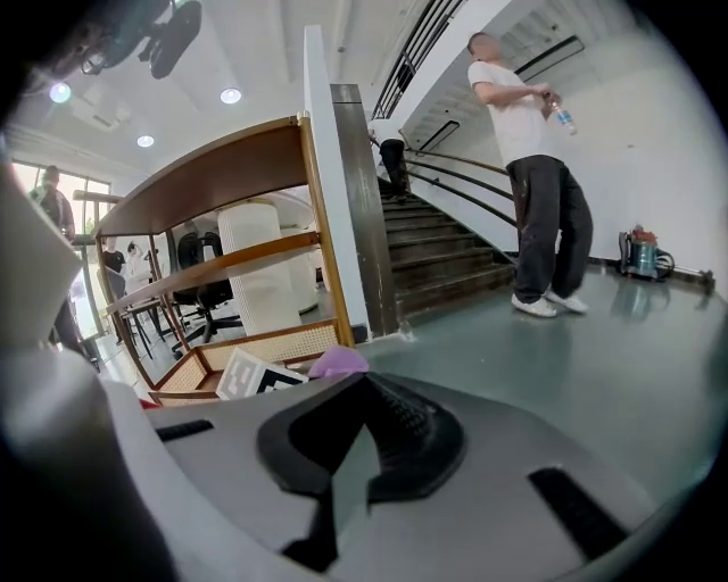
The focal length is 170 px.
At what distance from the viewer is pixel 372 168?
63.0 centimetres

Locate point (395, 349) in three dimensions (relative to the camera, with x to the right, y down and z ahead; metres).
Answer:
(0.122, 0.243, 0.665)

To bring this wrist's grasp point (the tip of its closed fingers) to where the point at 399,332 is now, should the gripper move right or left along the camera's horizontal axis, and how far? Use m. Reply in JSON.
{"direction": "right", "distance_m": 0.168}

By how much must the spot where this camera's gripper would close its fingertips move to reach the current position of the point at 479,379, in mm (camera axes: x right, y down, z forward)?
(347, 215, 315)

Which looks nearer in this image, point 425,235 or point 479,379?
point 479,379

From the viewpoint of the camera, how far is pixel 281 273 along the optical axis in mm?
719

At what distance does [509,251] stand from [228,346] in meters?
3.469

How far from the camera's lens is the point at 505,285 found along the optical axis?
112.4cm

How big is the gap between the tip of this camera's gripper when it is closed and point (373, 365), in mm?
530

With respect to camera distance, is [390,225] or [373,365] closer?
[373,365]

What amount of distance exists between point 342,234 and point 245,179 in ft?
1.325

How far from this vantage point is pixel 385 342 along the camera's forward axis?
2.370ft

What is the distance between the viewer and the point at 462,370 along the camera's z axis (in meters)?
0.478

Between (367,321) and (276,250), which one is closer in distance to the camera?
(276,250)

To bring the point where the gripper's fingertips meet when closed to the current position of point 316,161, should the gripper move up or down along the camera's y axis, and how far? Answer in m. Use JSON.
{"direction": "up", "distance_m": 0.270}

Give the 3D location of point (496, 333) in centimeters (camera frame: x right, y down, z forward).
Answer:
(55.7, 18.8, 61.2)

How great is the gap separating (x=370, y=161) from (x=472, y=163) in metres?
1.464

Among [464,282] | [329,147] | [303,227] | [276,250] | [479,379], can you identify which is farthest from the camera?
[303,227]

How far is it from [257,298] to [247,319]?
0.114m

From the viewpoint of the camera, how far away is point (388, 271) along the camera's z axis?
0.725 metres

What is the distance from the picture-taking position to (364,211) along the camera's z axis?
2.160 ft

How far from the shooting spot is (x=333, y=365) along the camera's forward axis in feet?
1.034

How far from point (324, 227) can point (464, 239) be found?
1656mm

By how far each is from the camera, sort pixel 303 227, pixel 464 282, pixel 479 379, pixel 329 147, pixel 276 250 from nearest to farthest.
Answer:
pixel 276 250, pixel 479 379, pixel 329 147, pixel 464 282, pixel 303 227

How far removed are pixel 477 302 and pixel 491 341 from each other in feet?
1.426

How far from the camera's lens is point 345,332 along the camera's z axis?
1.067 feet

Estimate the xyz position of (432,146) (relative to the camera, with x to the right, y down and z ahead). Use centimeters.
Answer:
(132.7, -281.4, 265.4)
